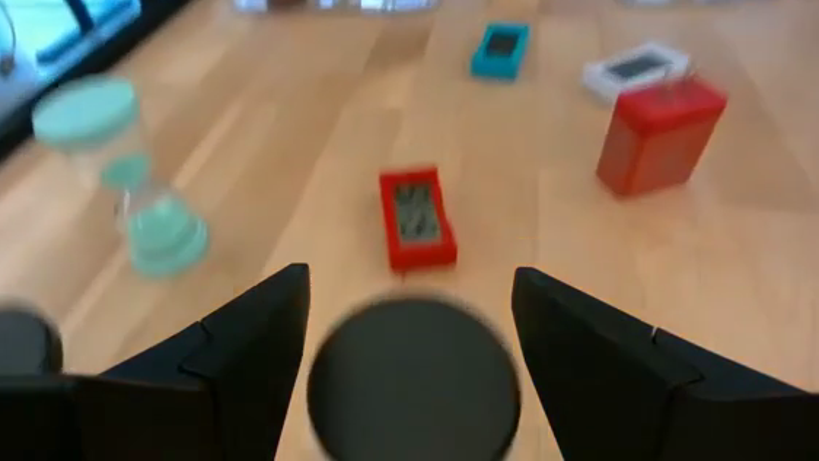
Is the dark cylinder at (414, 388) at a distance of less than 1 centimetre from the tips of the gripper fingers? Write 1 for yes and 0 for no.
0

